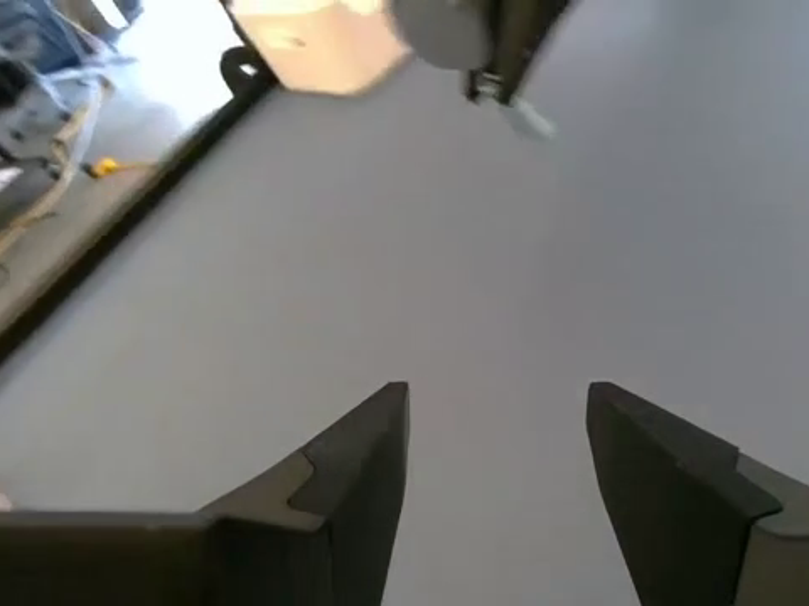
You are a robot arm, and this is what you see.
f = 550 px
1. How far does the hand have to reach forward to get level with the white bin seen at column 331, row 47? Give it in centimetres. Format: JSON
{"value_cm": 40.4}
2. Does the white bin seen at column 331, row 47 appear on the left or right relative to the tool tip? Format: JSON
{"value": "left"}
